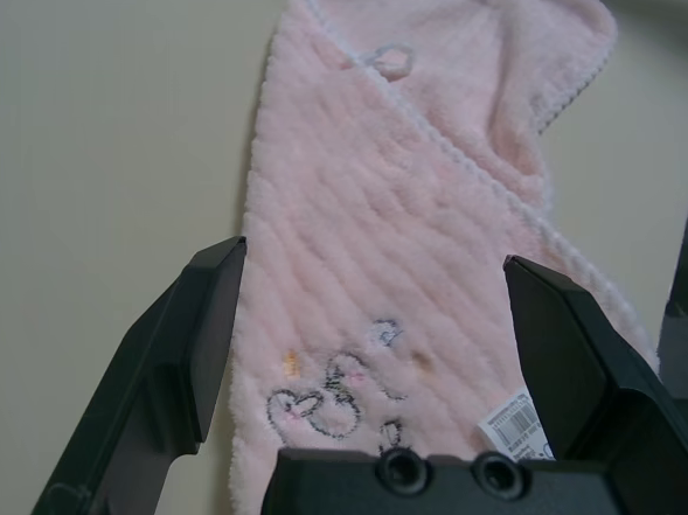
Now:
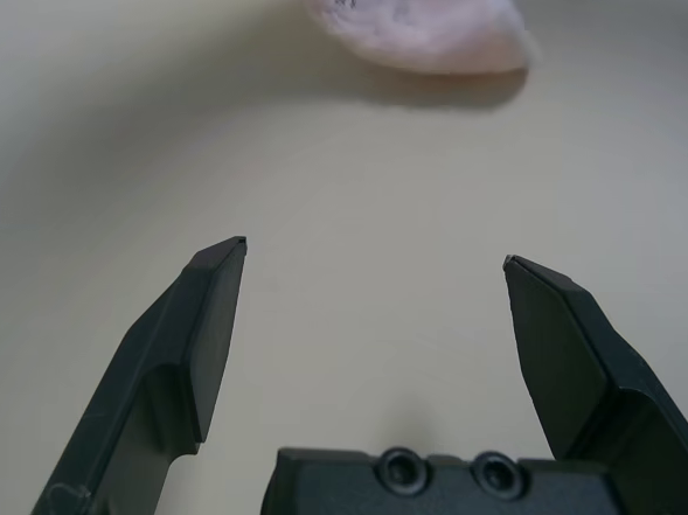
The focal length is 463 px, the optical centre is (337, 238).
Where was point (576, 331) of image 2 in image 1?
on the gripper
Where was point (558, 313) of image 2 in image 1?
on the gripper
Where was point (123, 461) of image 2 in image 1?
on the gripper
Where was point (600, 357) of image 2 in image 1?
on the gripper
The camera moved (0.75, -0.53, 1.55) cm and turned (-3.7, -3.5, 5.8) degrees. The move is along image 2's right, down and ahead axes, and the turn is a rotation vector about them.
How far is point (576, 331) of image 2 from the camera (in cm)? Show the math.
In image 1: it moves with the camera, so can't triangulate
Depth ≈ 8.9 cm
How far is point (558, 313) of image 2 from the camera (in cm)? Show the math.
In image 1: it moves with the camera, so can't triangulate
Depth ≈ 9.6 cm
